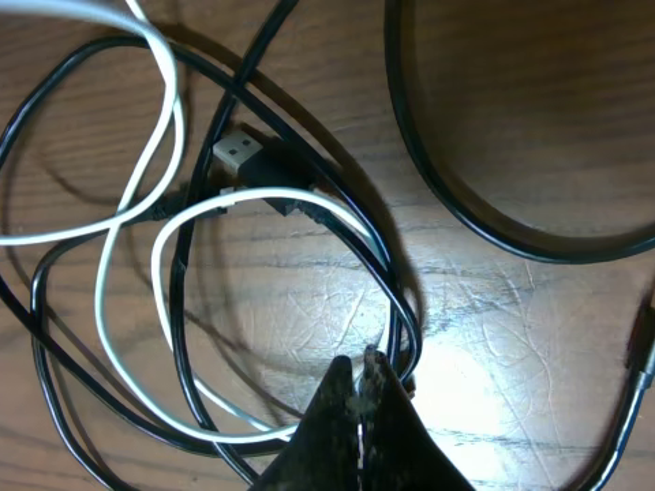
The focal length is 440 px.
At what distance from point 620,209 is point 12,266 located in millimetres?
231

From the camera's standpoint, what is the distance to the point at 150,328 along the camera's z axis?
0.599 feet

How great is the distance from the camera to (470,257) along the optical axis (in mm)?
141

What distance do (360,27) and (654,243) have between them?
0.353ft

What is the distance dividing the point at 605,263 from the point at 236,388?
5.51 inches

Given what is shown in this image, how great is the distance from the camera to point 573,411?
0.14 m

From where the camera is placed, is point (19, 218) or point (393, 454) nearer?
point (393, 454)

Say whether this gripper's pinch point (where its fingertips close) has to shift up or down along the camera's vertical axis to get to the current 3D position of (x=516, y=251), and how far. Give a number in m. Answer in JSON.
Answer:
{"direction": "up", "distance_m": 0.033}

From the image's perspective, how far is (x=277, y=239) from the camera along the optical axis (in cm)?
15.7

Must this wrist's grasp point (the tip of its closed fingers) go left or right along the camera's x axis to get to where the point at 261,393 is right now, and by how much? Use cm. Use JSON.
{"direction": "left", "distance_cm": 3.0}

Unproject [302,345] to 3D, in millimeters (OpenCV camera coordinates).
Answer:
(-9, 37, 166)

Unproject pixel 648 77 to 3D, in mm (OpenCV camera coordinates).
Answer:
(87, -46, 115)

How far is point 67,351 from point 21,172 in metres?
0.08

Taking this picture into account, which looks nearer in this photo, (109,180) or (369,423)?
(369,423)

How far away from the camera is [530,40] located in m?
0.12

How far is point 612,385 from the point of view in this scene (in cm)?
13.9

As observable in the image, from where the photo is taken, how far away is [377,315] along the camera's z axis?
0.15 m

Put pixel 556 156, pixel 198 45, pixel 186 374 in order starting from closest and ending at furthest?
pixel 556 156
pixel 198 45
pixel 186 374

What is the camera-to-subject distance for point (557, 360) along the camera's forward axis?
0.465 ft

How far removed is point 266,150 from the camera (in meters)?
0.14

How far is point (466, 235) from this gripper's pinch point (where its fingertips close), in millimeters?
71

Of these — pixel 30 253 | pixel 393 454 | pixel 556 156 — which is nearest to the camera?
pixel 393 454

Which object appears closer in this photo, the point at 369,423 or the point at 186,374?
the point at 369,423

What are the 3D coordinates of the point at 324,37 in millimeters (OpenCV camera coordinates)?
(-1, -64, 135)

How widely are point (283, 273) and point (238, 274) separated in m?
0.02

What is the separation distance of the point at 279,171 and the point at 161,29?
0.06m

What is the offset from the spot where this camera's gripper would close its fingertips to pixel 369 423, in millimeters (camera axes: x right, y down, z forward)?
(2, -7, -26)
